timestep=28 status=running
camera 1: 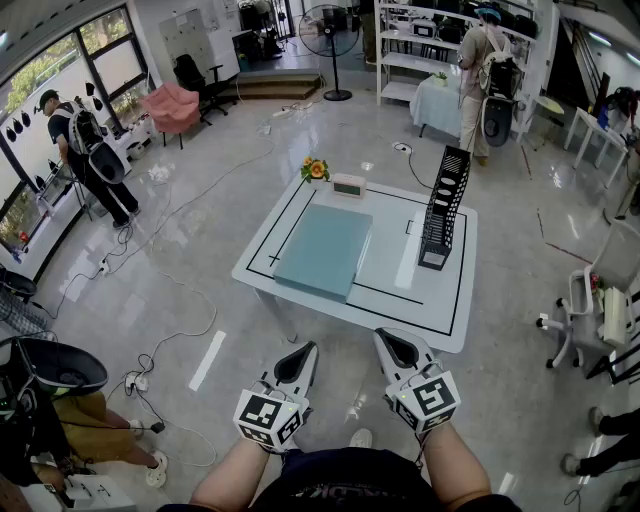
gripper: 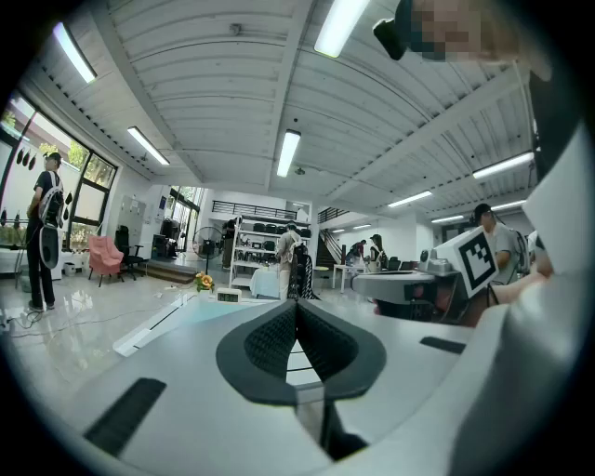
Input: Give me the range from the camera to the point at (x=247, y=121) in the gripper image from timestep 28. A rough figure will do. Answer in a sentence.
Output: It's roughly 1.7 metres from the lens.
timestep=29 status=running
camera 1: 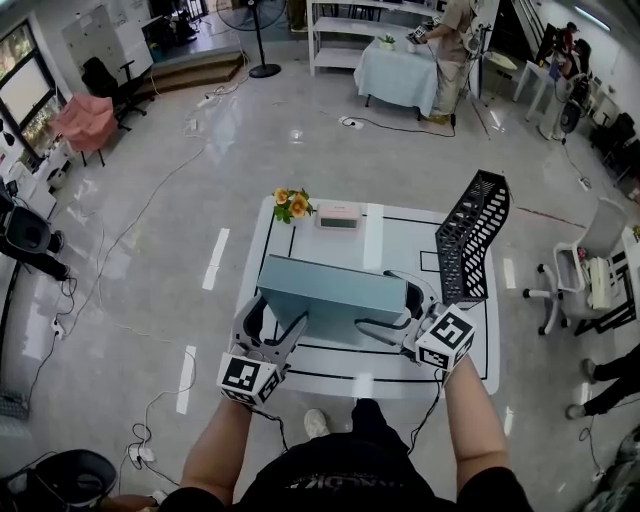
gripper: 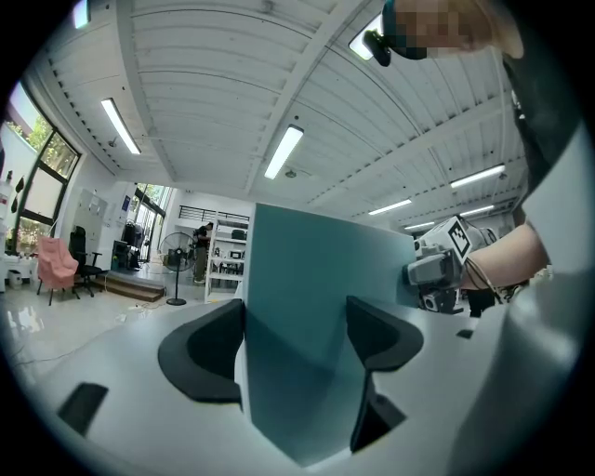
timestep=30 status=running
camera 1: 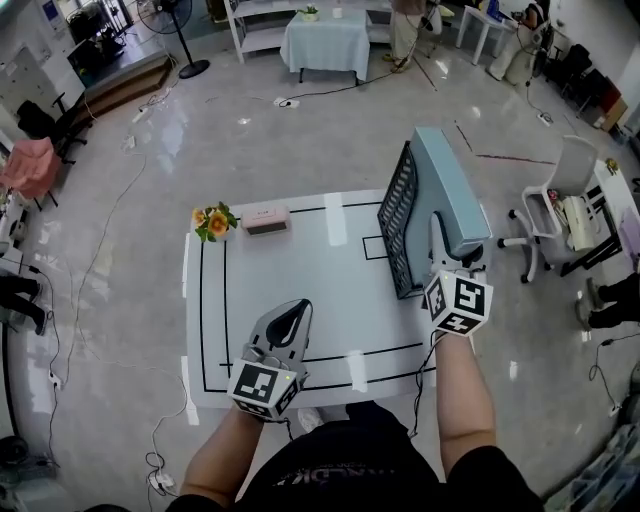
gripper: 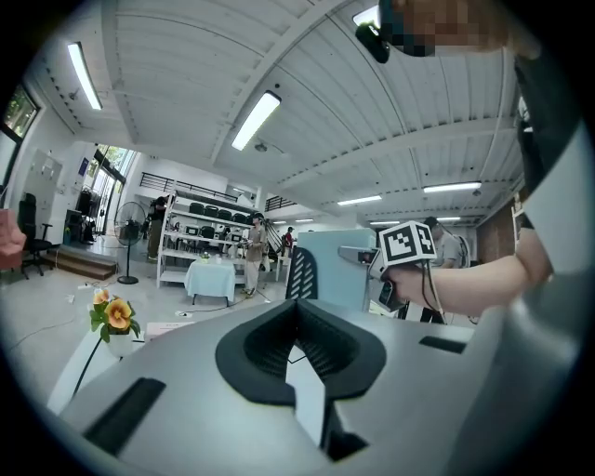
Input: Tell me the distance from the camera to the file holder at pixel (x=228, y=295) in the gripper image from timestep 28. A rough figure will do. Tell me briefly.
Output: Close to 0.7 metres.
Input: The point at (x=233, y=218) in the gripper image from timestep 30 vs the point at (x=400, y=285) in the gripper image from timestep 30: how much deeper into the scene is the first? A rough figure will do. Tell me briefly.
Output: Approximately 2.7 metres.
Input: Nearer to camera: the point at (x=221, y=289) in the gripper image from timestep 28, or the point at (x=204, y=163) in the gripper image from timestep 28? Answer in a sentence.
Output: The point at (x=221, y=289) in the gripper image from timestep 28 is nearer the lens.
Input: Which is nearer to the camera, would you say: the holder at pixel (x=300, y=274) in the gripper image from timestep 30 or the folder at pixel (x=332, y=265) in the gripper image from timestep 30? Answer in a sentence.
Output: Pretty sure it's the folder.
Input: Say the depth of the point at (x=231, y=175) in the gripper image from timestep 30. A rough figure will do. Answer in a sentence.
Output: The point at (x=231, y=175) in the gripper image from timestep 30 sits about 3.2 metres away.
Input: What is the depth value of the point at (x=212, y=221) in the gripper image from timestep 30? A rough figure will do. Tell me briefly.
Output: Maybe 2.7 metres.
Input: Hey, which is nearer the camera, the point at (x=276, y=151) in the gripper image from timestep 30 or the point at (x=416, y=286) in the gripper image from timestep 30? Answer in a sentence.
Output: It looks like the point at (x=416, y=286) in the gripper image from timestep 30 is nearer.
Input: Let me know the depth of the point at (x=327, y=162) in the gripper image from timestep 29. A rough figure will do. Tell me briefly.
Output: 2.4 metres.
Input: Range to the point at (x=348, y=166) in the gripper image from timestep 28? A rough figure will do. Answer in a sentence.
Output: It's about 2.7 metres away.
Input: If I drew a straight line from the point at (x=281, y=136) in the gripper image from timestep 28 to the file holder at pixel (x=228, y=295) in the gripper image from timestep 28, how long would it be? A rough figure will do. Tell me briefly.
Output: Around 2.3 metres, point to point.
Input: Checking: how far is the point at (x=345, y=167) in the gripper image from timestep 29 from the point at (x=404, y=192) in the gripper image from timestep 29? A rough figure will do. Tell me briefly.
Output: Roughly 2.0 metres.
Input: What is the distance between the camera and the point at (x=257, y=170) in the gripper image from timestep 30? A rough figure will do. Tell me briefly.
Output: Looks like 3.3 metres.
